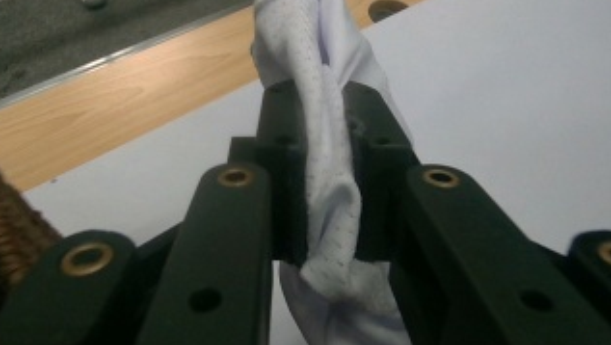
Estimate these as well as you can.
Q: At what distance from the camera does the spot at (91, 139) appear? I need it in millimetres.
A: 320 millimetres
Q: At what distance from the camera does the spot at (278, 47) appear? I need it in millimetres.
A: 111 millimetres
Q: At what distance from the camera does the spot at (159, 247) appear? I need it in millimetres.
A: 74 millimetres
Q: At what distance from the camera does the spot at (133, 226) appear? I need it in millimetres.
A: 268 millimetres
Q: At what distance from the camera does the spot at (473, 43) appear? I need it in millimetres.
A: 391 millimetres
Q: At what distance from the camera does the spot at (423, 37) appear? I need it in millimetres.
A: 388 millimetres
